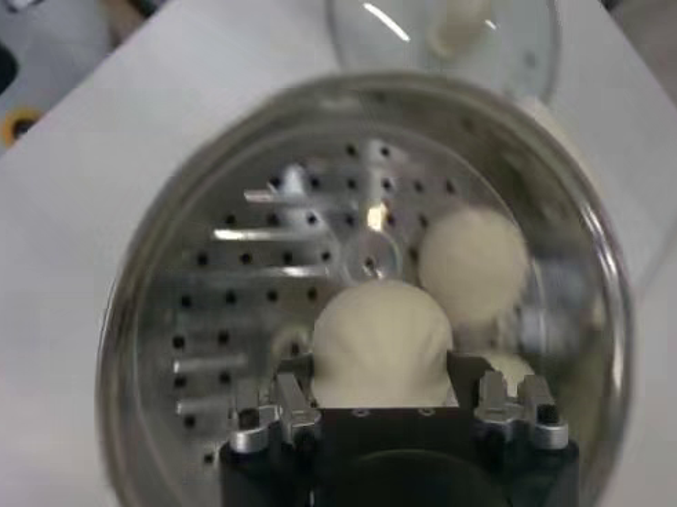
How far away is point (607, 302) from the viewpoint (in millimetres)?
279

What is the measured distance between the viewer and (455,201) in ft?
1.037

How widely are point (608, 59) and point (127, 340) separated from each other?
2.049 feet

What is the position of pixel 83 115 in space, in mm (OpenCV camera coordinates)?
(-211, -115, 387)

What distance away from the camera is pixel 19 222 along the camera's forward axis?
36.9cm

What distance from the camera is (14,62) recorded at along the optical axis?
2.725 ft

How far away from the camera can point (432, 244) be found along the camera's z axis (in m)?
0.297

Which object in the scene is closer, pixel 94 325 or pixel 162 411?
pixel 162 411

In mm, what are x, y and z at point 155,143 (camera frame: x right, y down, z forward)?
(-158, -94, 401)

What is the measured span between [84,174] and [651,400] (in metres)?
0.592

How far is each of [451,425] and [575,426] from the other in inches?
7.24

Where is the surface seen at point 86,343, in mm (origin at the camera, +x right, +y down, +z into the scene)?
(-206, 74, 379)

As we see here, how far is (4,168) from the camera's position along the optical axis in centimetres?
36.9

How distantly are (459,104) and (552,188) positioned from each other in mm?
82

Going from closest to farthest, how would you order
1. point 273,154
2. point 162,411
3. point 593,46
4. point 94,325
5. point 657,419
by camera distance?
point 162,411 → point 273,154 → point 94,325 → point 657,419 → point 593,46

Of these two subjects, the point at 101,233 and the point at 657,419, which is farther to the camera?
the point at 657,419

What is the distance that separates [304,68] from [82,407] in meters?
0.357

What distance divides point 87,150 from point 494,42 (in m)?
0.431

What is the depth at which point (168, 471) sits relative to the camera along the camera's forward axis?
24.1 centimetres

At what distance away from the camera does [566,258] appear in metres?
0.299

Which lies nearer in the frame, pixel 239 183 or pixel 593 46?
pixel 239 183

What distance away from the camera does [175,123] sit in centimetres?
40.7

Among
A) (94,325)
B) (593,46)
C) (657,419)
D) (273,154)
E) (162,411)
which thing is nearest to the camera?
(162,411)
